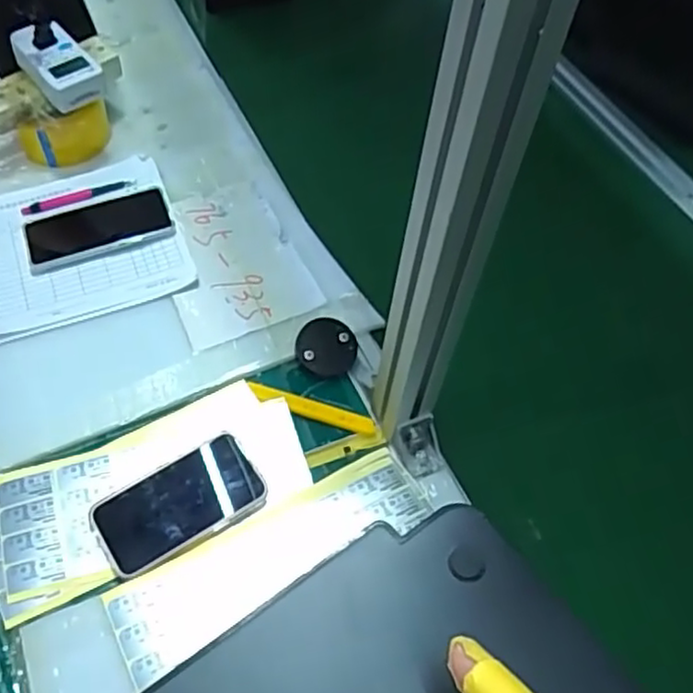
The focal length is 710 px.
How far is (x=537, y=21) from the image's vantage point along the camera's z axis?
0.343 meters

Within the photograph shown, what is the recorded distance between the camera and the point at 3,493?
597 mm

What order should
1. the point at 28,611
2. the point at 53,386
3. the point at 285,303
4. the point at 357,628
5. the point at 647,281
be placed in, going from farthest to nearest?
the point at 647,281, the point at 285,303, the point at 53,386, the point at 28,611, the point at 357,628

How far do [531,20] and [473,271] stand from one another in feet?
0.599

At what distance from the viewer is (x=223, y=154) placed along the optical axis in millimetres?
893

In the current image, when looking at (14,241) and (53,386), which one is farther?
(14,241)

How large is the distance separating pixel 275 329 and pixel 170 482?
194 mm

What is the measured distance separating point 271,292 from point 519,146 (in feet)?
1.231

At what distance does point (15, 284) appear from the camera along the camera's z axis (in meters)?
0.736

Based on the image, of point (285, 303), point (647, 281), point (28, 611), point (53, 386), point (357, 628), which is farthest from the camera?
point (647, 281)

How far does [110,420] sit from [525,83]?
0.460 meters

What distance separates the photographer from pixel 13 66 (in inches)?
32.82

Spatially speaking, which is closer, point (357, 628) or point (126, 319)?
point (357, 628)

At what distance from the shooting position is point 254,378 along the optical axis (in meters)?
0.689

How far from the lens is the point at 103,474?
613 mm

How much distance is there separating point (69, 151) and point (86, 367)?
342 millimetres

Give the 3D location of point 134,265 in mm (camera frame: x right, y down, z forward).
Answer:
(-233, -88, 757)

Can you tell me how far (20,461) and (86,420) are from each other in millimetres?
71

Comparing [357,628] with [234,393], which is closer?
[357,628]

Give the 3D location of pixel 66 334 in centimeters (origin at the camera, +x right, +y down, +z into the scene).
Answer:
(-29.0, -1.2, 70.2)

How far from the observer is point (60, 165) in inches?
34.45

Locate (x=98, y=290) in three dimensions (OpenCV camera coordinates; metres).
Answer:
(-0.265, -0.059, 0.731)

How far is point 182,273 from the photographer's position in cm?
74.2
